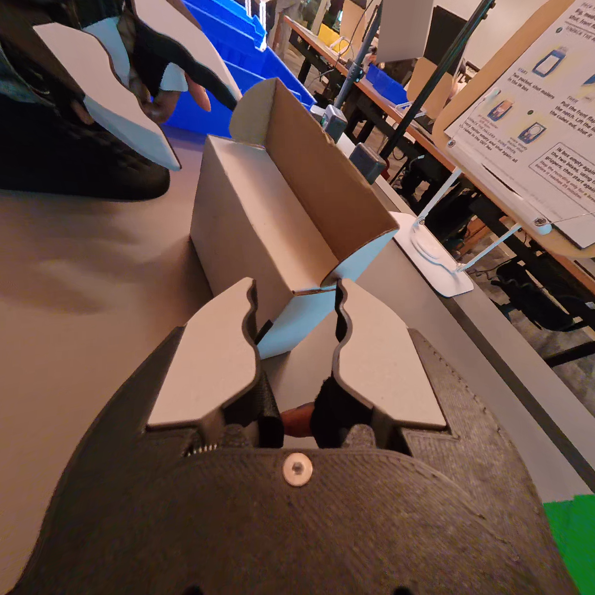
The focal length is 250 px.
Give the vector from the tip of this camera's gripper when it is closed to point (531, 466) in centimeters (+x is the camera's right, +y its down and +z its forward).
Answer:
(27.8, 20.9, 15.2)

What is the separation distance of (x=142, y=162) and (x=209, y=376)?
0.969 ft

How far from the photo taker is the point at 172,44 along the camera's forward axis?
0.169 metres

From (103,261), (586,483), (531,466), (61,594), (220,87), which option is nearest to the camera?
(61,594)

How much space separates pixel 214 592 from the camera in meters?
0.036

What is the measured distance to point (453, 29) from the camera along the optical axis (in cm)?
134.7

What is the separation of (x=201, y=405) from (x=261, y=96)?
20.8cm

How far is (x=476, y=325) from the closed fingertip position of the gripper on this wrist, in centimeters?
43.8

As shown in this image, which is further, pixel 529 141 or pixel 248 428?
pixel 529 141

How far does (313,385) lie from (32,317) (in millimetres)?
212

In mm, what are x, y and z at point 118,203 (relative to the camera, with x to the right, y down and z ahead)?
(-178, -94, 248)

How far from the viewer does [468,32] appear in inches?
44.54

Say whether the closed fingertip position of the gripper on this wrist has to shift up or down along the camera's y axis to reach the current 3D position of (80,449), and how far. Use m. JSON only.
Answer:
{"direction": "down", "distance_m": 0.043}

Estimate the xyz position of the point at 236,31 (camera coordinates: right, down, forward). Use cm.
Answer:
(-10.9, -48.0, 45.0)

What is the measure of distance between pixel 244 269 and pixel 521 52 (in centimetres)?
55.8

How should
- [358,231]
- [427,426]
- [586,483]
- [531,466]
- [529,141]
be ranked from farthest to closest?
[529,141] > [586,483] > [531,466] > [358,231] > [427,426]

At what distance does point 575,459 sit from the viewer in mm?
345

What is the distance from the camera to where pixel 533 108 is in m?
0.370

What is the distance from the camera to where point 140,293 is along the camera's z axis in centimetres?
20.7

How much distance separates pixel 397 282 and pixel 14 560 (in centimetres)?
43.6

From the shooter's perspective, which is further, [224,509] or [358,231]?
[358,231]

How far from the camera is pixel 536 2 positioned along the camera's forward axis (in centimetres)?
313.5

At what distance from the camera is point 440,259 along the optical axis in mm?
521

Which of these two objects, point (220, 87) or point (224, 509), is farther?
point (220, 87)

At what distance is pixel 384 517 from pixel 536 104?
567 millimetres

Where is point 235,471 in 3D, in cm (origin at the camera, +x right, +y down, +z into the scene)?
(-1.2, 3.4, 4.9)

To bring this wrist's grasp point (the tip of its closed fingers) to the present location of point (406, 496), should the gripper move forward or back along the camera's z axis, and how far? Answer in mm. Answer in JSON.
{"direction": "back", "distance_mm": 98}
